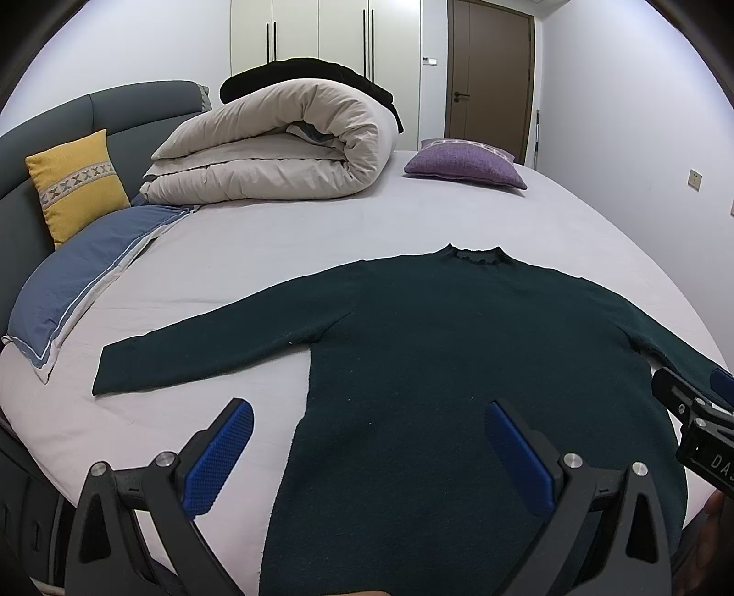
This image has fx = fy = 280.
What distance is the spot at pixel <326, 333> from the camera at?
Roughly 34.7 cm.
How much distance separates the camera from the dark green sweater @ <459, 367>?
Roughly 30.4 cm.
How far into the scene is the spot at pixel <209, 108>, counting from the camera?
Roughly 141.2 cm.
What's the depth to the spot at pixel <505, 141>?
Roughly 221.2 cm.
Which is closer to where the photo was taken from, the spot at pixel <550, 394> or the spot at pixel <311, 115>?
The spot at pixel <550, 394>.
